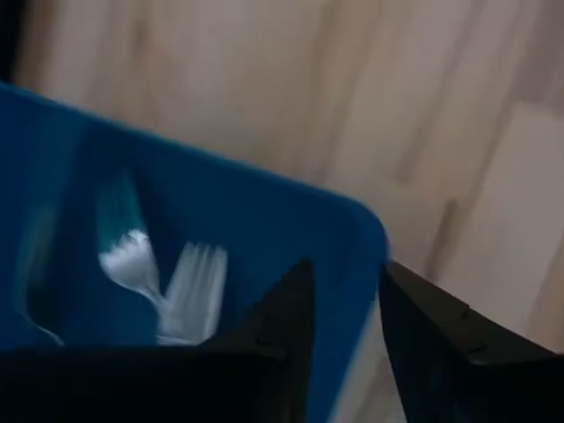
more distant of the surface at <492, 202> / the surface at <261, 246>: The surface at <261, 246>
point-to-point distance the surface at <206, 300>–the surface at <148, 269>: 3 cm
the surface at <148, 269> camera depth: 20 cm
the surface at <206, 300> depth value: 20 cm
nearest pick (the surface at <22, 262>, the surface at <418, 323>): The surface at <418, 323>
